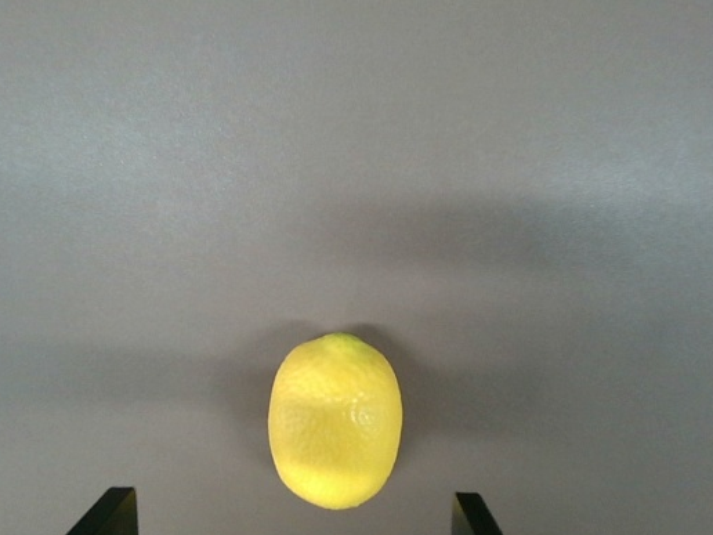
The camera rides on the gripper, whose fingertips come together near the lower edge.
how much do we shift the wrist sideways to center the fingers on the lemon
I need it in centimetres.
1.3 right
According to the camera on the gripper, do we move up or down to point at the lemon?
up
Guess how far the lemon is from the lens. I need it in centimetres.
22.6
